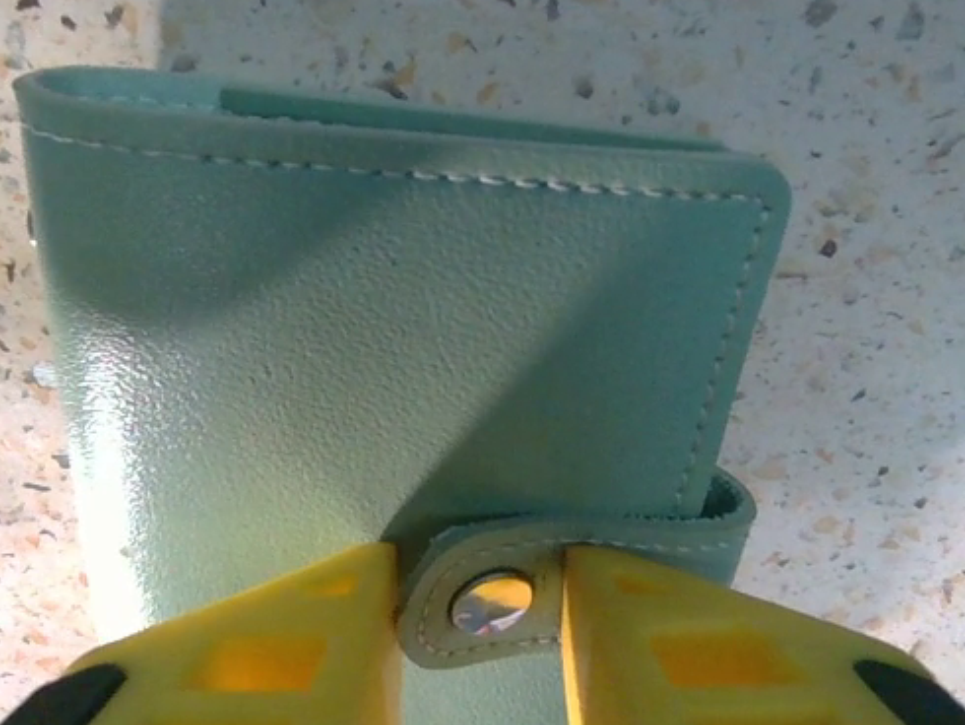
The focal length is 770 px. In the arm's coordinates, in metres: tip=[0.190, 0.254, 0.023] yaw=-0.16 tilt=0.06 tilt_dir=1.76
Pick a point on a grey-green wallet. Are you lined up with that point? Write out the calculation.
Grey-green wallet: at (410, 349)
Going straight down, the gripper lands at: (483, 584)
Gap right in the picture ≈ -0.007 m
Gap up in the picture ≈ 0.033 m
Picture right, in the arm's axes = (cos(yaw), sin(yaw)) = (cos(-0.16), sin(-0.16)) = (0.987, -0.159)
Picture up, in the arm's axes = (-sin(yaw), cos(yaw)) = (0.159, 0.987)
Move = gap right * picture right + gap up * picture up = -0.007 * (0.987, -0.159) + 0.033 * (0.159, 0.987) = (-0.002, 0.034) m
Target = tip + move = (0.190, 0.254) + (-0.002, 0.034) = (0.188, 0.288) m
Distance to move = sqrt((-0.002)^2 + 0.034^2) = 0.034 m
Lined up (within 0.02 m)? 0.034 >= 0.02, so no
